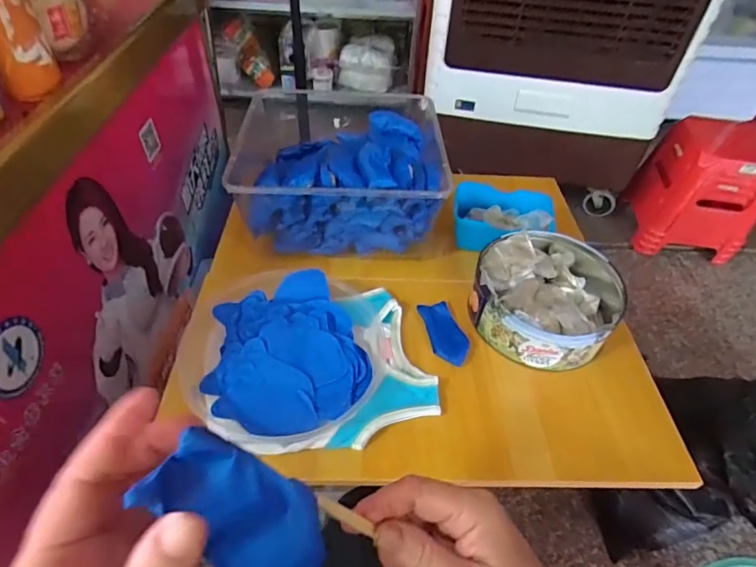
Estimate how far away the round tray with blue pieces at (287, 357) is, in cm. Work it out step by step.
Endpoints: (177, 361), (372, 361)
Real size ≈ 23.9 cm
Size in pixels = 372 − 177 = 195 px
Focal length ≈ 460 px
Depth = focal length × real size / size in pixels = 460 × 23.9 / 195 = 56.4 cm
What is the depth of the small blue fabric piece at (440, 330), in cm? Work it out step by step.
Endpoints: (435, 303), (459, 366)
Real size ≈ 9.1 cm
Size in pixels = √((459 − 435)² + (366 − 303)²) = 67 px
Depth = focal length × real size / size in pixels = 460 × 9.1 / 67 = 62.5 cm
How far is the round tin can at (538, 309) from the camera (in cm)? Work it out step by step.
Endpoints: (470, 300), (627, 300)
Real size ≈ 21.6 cm
Size in pixels = 627 − 470 = 157 px
Depth = focal length × real size / size in pixels = 460 × 21.6 / 157 = 63.3 cm
